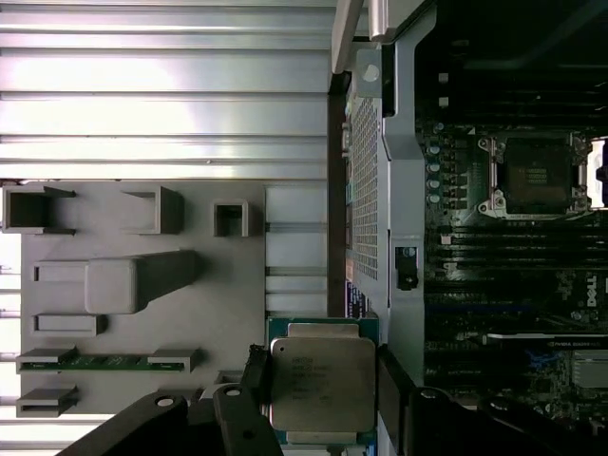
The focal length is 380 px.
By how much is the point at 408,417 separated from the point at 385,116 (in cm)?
13.8

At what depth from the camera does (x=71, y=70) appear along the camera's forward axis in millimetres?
339

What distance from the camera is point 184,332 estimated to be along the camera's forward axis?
33.5cm

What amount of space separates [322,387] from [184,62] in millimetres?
310

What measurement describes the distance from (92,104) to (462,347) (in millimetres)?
392

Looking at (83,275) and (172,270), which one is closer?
(172,270)

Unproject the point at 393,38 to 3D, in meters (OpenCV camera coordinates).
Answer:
(0.046, -0.098, 0.186)

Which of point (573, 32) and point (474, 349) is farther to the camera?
point (474, 349)

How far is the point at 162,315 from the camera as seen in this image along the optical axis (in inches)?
13.15

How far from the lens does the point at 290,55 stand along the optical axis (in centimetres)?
33.9

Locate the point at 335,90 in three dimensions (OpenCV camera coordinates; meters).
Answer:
(0.028, -0.121, 0.314)

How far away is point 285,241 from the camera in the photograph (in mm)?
339

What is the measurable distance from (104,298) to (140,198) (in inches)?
6.24

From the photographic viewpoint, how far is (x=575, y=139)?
32.0cm

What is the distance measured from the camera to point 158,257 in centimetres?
24.6

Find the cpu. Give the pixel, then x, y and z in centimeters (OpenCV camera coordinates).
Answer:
[321, 385], at (0.8, 6.1, 15.2)

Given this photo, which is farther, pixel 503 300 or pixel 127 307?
pixel 503 300

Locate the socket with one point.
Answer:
(535,176)

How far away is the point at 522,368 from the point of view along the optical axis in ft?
1.05
